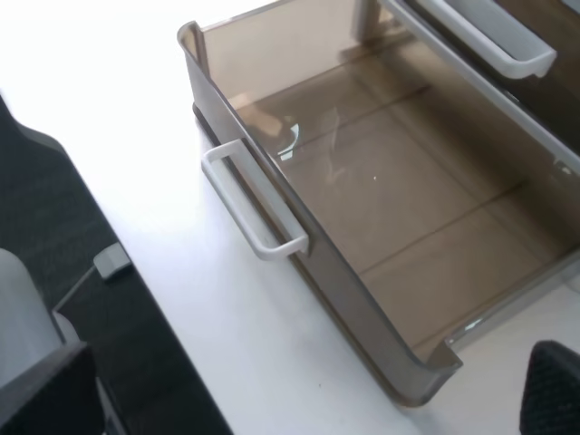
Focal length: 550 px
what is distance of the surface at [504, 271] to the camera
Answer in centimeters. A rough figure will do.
43 centimeters
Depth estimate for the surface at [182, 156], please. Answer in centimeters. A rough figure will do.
48 centimeters
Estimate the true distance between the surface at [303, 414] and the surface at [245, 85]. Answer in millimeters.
296 millimeters
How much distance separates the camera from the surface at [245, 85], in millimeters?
514 millimeters
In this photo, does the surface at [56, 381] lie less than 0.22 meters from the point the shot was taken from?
yes
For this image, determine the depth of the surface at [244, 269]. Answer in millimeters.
425 millimeters
